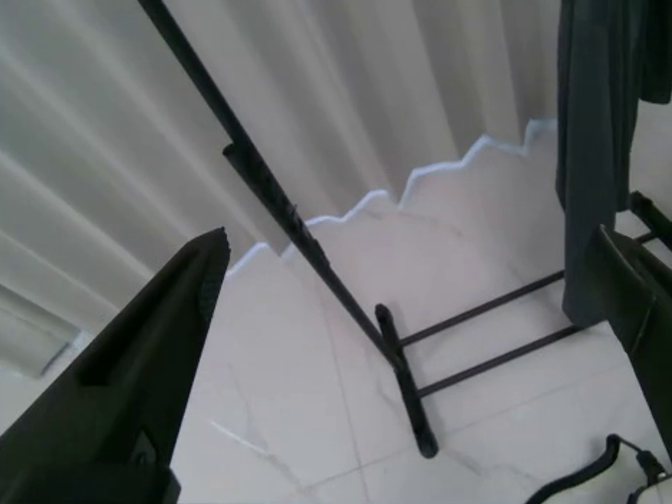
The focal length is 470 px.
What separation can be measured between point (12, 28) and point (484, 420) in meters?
1.29

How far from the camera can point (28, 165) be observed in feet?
3.94

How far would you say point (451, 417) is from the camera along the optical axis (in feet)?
3.31

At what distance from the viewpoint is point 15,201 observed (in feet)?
4.12

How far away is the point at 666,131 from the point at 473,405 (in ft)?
3.11

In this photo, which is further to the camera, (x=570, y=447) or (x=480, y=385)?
(x=480, y=385)

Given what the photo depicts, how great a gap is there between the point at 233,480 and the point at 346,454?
0.29 meters

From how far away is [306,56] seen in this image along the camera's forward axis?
115.6 cm

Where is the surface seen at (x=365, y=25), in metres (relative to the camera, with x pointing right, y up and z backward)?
(0.074, 0.556, -1.136)

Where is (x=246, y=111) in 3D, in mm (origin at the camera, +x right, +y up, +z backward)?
(-231, 366, -1233)

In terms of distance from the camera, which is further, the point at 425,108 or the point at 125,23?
the point at 425,108

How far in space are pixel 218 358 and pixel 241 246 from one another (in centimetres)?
37.2

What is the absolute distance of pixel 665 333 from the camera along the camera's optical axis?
0.15 metres

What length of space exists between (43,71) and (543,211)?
1261 millimetres

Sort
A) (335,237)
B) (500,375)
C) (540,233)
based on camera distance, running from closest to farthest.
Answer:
(500,375), (540,233), (335,237)

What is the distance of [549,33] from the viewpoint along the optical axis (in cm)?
118.8

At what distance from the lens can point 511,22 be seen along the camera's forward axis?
1.16 metres

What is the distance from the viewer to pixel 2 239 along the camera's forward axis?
51.72 inches

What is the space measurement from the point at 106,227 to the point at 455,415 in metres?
1.08

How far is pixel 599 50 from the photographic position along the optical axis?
1.795ft

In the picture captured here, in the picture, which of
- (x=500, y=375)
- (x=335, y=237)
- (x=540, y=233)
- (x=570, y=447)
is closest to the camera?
(x=570, y=447)

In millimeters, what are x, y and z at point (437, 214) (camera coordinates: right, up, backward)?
(304, 110, -1373)
